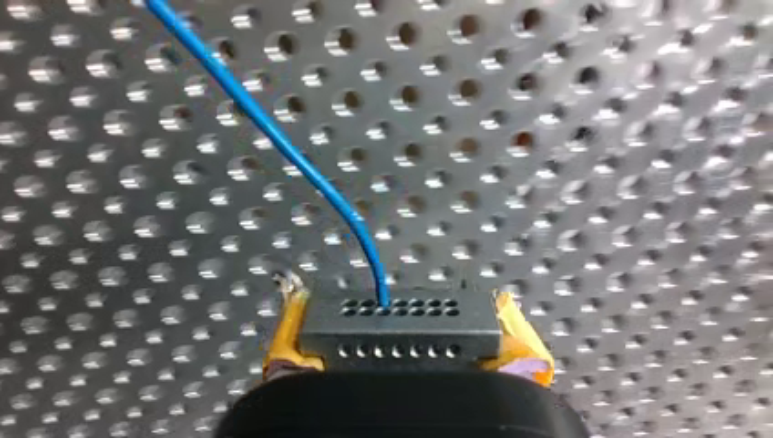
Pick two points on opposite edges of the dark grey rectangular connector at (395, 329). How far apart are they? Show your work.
Physical size ≈ 4.1 cm
Opposite edges: (303, 329), (498, 329)
Size in pixels = 498 − 303 = 195 px
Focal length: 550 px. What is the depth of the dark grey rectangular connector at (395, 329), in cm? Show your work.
Depth = focal length × physical size ÷ size in pixels = 550 × 4.1 ÷ 195 = 11.6 cm
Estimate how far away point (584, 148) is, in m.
0.196
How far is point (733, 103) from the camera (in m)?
0.188
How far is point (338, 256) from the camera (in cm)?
21.6
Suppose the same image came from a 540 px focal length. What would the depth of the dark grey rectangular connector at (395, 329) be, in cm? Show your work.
Depth = focal length × physical size ÷ size in pixels = 540 × 4.1 ÷ 195 = 11.4 cm
